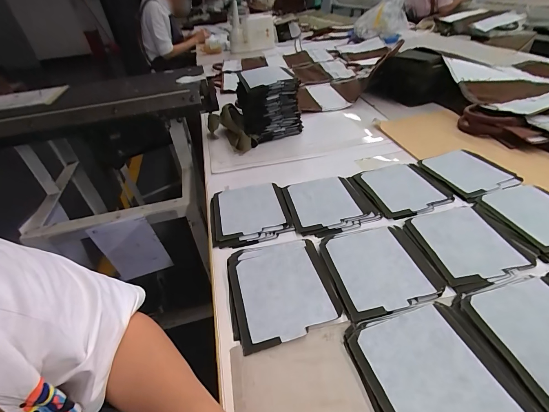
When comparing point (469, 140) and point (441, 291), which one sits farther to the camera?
point (469, 140)

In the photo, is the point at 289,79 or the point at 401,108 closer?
the point at 289,79

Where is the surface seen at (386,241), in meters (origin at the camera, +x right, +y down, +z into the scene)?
(0.173, 0.055, 0.443)

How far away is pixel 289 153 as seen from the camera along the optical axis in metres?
0.69

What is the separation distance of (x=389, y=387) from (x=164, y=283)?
40.86 inches

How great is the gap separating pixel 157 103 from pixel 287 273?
52.9 cm

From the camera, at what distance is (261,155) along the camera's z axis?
2.276 feet

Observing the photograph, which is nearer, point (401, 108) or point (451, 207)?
point (451, 207)

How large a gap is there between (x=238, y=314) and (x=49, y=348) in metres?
0.20

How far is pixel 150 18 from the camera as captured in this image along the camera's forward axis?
60.26 inches

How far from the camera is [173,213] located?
75.1cm

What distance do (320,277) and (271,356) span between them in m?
0.12

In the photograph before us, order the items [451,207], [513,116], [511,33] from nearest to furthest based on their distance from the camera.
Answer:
[451,207]
[513,116]
[511,33]

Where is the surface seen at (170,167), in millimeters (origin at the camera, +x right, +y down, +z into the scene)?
(-566, -208, 1569)

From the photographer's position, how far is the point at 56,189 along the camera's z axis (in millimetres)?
824

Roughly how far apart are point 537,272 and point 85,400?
1.750 ft

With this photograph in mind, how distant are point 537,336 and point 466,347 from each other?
0.263ft

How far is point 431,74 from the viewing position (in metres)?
0.84

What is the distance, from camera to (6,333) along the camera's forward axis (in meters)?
0.19

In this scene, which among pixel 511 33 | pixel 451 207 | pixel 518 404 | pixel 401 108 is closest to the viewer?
pixel 518 404

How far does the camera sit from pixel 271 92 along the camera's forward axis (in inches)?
26.46

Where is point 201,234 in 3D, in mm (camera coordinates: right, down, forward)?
(-208, 81, 818)

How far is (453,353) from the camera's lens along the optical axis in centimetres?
30.8
